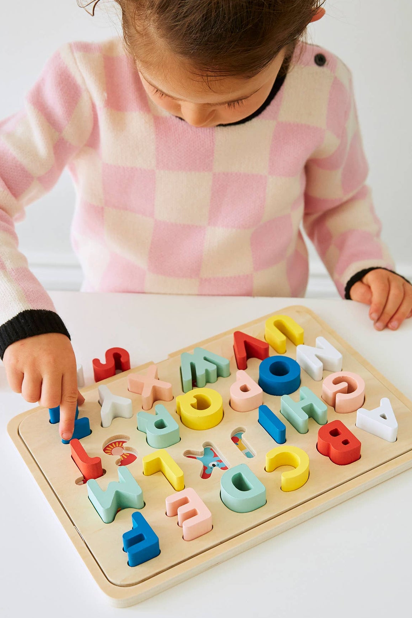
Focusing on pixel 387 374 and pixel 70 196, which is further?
pixel 70 196

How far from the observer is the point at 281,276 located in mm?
908

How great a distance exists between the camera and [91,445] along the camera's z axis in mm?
560

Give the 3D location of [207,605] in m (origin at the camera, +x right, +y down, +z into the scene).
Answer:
(0.00, 0.20, 0.46)

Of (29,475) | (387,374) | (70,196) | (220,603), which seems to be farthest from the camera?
(70,196)

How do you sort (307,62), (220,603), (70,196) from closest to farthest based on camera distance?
(220,603), (307,62), (70,196)

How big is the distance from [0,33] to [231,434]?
2.99ft

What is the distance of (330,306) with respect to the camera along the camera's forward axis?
29.5 inches

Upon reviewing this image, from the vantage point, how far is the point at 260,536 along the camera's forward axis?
489 mm

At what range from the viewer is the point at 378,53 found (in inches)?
46.5

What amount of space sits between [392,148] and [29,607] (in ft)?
3.68

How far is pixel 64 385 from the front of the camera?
0.59 meters

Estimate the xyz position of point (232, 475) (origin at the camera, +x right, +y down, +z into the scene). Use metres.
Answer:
(0.02, 0.13, 0.52)

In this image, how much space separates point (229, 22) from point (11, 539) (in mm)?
419

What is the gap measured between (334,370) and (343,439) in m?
0.10

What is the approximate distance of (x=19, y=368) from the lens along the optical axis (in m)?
0.60

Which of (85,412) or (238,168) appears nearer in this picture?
(85,412)

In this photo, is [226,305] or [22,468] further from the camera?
[226,305]

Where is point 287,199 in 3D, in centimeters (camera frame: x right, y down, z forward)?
(10, -13, 83)

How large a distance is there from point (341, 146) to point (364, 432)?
40 cm

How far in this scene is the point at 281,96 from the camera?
0.77 m

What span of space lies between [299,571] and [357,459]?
11cm

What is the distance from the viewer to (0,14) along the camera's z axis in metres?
1.14
